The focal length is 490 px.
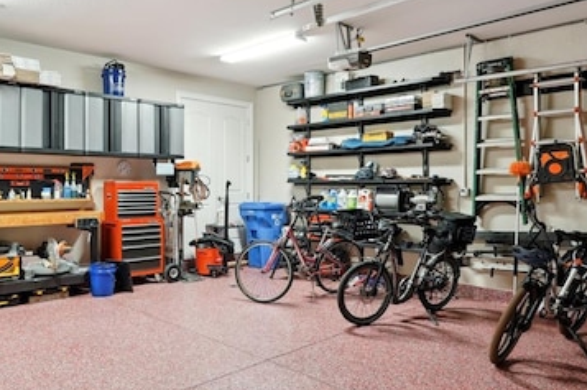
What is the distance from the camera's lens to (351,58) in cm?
461

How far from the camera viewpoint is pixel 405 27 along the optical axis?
508cm

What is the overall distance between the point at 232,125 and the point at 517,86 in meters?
3.74

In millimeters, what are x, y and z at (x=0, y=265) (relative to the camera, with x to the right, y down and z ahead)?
(-2842, 692, 4368)

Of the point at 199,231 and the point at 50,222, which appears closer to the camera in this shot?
the point at 50,222

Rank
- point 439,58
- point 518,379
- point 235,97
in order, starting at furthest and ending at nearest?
point 235,97, point 439,58, point 518,379

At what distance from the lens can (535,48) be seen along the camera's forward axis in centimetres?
536

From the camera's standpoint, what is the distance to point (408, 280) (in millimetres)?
4637

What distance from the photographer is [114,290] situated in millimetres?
5162

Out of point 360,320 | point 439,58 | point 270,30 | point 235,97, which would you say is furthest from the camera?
point 235,97

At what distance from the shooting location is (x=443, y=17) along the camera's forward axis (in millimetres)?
4825

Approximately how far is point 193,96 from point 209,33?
1.89 m

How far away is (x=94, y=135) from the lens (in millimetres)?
5252

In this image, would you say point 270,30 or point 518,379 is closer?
point 518,379

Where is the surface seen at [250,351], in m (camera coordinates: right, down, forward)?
(-0.32, 1.10, 3.48)

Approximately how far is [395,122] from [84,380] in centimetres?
484

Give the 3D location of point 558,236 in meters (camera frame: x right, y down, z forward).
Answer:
(1.90, 0.30, 4.01)

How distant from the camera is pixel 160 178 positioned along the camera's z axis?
6367 mm

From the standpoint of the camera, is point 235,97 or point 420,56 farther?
point 235,97

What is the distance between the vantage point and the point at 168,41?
17.0 feet

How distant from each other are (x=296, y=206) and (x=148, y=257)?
1.85 m

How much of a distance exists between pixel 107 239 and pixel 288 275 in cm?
222

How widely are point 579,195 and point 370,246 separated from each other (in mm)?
1922
